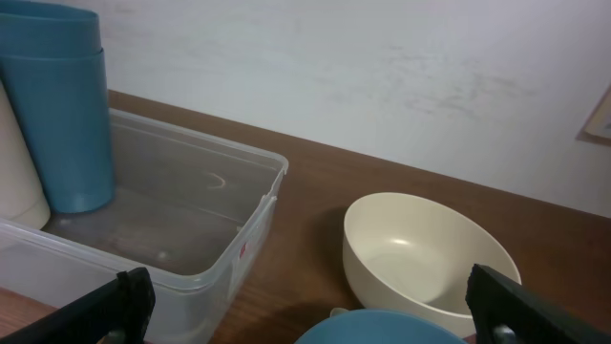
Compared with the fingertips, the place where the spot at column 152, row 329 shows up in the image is lower.
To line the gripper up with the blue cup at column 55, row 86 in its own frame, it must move 1.1 inches up.
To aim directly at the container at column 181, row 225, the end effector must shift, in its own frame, down.
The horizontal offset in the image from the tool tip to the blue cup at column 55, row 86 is 8.4 inches to the left.
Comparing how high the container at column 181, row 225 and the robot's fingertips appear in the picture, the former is higher.
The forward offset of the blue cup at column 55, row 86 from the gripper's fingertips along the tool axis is 7.7 inches.
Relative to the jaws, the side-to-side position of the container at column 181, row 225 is 5.6 inches to the left.
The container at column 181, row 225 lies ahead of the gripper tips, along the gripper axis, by 8.9 inches.
